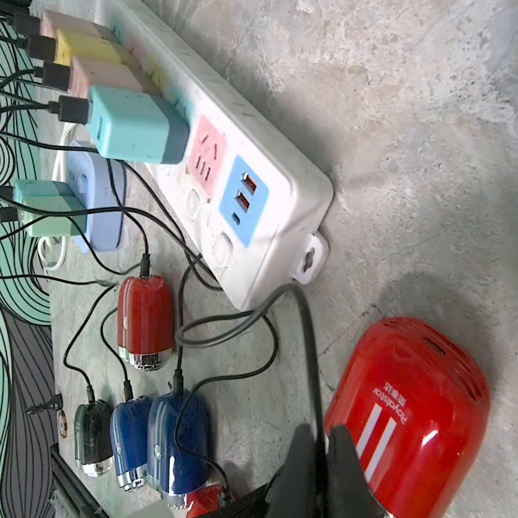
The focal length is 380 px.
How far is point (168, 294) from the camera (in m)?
0.309
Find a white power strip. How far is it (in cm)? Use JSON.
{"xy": [247, 194], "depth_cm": 18.9}
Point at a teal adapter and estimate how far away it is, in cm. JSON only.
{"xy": [139, 129], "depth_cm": 20.6}
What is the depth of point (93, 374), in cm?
47.0
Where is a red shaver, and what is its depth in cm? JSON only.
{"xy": [412, 395], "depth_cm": 13.0}
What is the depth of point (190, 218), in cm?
22.7
